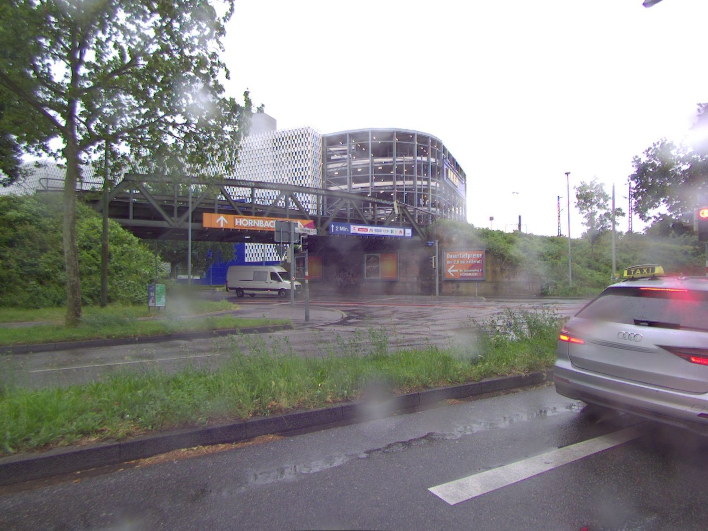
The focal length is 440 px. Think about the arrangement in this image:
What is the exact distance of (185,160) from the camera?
1318 cm

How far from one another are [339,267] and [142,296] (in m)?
26.3

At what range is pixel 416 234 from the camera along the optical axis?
42.8m

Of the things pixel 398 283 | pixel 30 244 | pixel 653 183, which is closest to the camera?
pixel 30 244

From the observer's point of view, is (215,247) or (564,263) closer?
(564,263)

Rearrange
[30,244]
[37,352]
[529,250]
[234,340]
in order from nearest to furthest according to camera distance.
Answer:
[37,352] → [234,340] → [30,244] → [529,250]

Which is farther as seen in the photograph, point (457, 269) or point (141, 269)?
point (457, 269)

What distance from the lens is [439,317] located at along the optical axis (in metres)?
16.3

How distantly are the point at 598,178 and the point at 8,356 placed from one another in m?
52.3

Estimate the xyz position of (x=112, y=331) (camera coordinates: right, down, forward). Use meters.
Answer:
(-5.95, 1.55, 10.54)

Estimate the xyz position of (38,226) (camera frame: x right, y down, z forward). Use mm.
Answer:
(-17566, -2069, 23757)

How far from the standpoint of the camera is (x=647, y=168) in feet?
183

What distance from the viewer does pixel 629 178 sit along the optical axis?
57.9 m

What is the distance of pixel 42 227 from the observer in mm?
23791

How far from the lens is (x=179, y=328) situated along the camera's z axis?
1162 centimetres

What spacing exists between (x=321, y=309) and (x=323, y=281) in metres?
26.9

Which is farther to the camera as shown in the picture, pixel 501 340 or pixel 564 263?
pixel 564 263

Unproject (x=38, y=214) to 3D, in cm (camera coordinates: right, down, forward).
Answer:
(-1799, -277, 2436)

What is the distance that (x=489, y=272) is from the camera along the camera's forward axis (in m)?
40.1

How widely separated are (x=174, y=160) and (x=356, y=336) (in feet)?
40.1

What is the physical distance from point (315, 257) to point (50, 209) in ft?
84.3

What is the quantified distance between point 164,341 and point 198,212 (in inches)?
928

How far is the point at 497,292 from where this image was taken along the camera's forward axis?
39673mm
